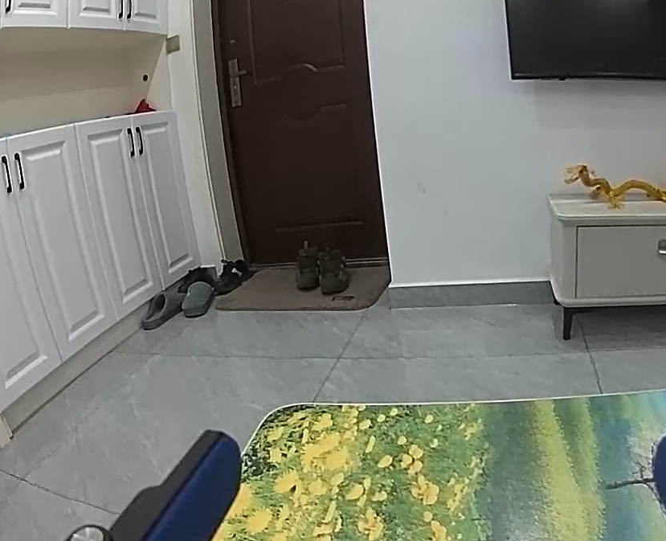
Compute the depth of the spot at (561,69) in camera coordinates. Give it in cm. It's roughly 138.6cm from the lens.
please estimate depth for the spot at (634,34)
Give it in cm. About 126.2cm from the camera.
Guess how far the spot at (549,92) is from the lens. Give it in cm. About 148.2cm from the camera.
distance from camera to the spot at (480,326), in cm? I'd say 165.0cm.
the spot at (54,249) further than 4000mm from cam nope
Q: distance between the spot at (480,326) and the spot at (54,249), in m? Looks like 1.615m.
